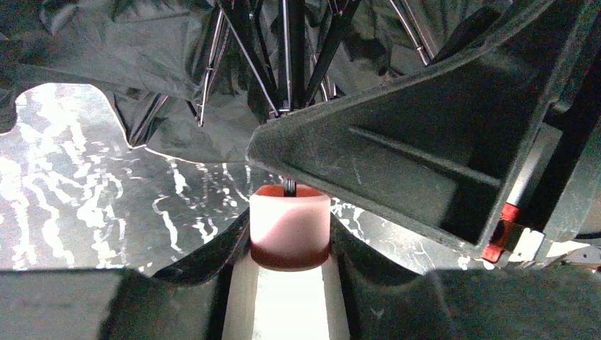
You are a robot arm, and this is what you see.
- Estimate the camera's range to the spot at pixel (71, 115).
- About 44.8 cm.
- Camera-to-spot at pixel (536, 195) range?
- The spot at pixel (536, 195) sits about 9.5 cm away.
- How far apart, point to point, are the spot at pixel (71, 115) and the spot at pixel (375, 98)?
- I'd say 50.5 cm.
- How far would I have to move to get from the spot at pixel (536, 195) to the spot at pixel (438, 223) in a straight line?
- About 3.2 cm apart.
- How far do you reckon the spot at pixel (412, 170) is from the spot at pixel (267, 160)?
- I'd say 4.6 cm.
- Please tell me the depth of the spot at pixel (412, 170) as seen from the camera.
- Somewhere near 9.7 cm.
- Is the spot at pixel (438, 223) less than 20 cm out from the lens?
- Yes
- Quick one: depth of the spot at pixel (375, 98)?
- Estimated at 9.5 cm.
